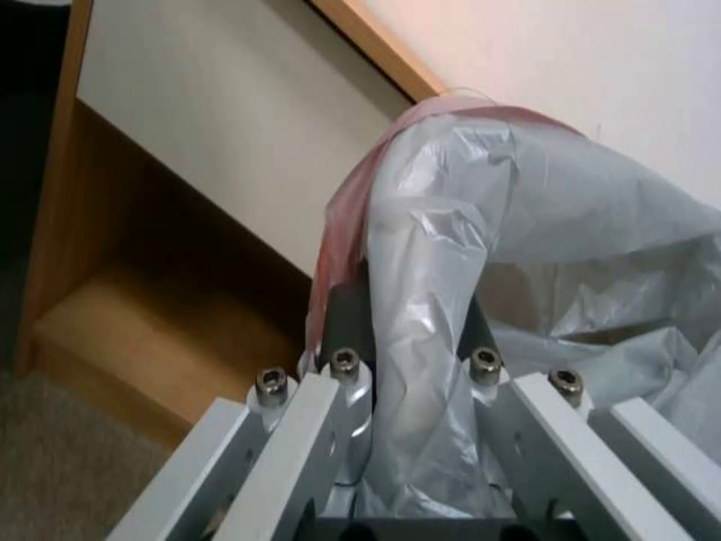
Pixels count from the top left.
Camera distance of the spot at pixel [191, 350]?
About 477 mm.
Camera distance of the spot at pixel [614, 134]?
About 595 mm.
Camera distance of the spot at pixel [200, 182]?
About 304 mm.
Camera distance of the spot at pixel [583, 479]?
About 65 mm.
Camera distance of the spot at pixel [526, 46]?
About 554 mm.
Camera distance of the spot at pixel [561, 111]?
About 586 mm.
